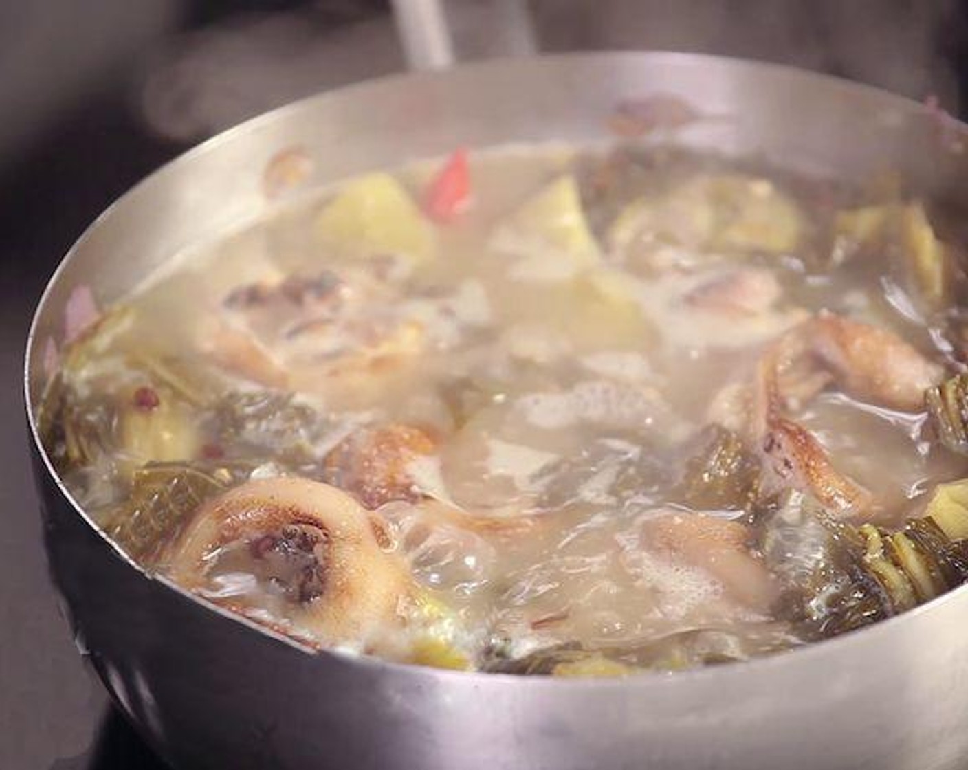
Q: What's the distance to the chunk of meat with skin seen at (x=296, y=558) from the camera position (cm)? Reply in plain English.
A: About 51.5 cm from the camera.
Q: How far into the scene is the red chili slice seen at (x=449, y=189), counting from the camera (cm)? Reply in plain English.
A: Roughly 70.5 cm.
Q: Estimate the depth separation of pixel (x=685, y=169) relative to pixel (x=591, y=370). Use cm. Reply in plain English.
A: Around 9.4 cm deeper.
Q: What's the z-distance of the green leafy vegetable seen at (x=161, y=506) from the camera (cm)? Reply in plain English.
A: 54.8 cm, roughly.
Q: What's the z-distance of pixel (x=64, y=29) from the camera (cm)? Reply in plain English.
A: The depth is 82.0 cm.
Q: What is the distance between the red chili slice seen at (x=449, y=189) and the green leafy vegetable seen at (x=161, y=506), measured point to point (cm)? Reply in plain English.
A: My estimate is 19.2 cm.
